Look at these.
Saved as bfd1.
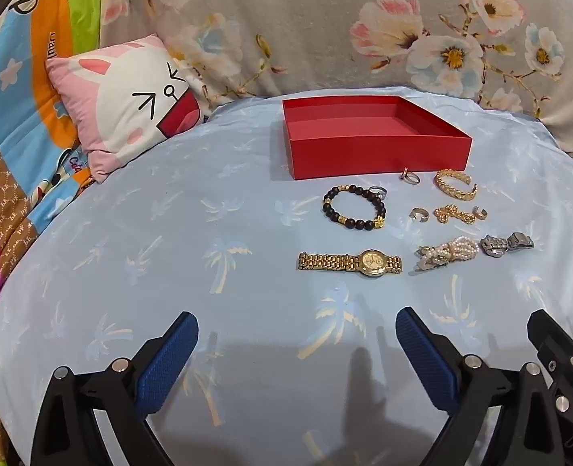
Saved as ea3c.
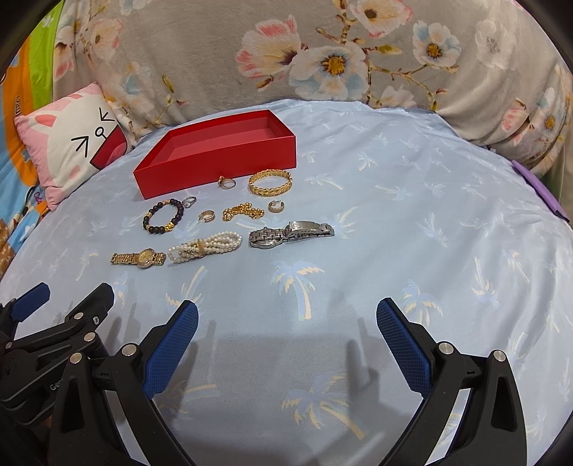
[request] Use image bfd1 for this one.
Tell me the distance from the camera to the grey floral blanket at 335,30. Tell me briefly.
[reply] That's 0.428 metres.
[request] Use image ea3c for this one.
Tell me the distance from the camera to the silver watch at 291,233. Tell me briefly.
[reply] Estimated at 0.196 metres.
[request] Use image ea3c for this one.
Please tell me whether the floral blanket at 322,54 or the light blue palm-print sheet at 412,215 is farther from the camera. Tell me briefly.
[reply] My answer is the floral blanket.
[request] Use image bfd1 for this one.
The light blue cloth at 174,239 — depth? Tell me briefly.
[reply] 0.221 metres, roughly.
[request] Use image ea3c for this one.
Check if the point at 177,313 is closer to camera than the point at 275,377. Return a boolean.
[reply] true
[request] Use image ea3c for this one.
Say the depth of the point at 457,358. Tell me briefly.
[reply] The depth is 0.054 metres.
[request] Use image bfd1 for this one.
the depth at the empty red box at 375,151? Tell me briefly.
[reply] That's 0.256 metres.
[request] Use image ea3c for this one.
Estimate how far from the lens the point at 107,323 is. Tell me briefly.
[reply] The camera is 0.137 metres from the point at 107,323.
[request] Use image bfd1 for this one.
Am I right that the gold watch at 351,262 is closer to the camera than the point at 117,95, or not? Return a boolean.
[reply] true
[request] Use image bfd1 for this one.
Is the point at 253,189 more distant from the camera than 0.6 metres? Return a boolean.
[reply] false
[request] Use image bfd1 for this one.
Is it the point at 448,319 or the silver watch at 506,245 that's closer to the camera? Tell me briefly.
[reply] The point at 448,319, I think.
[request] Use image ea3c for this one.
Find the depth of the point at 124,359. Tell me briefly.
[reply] I'd say 0.055 metres.
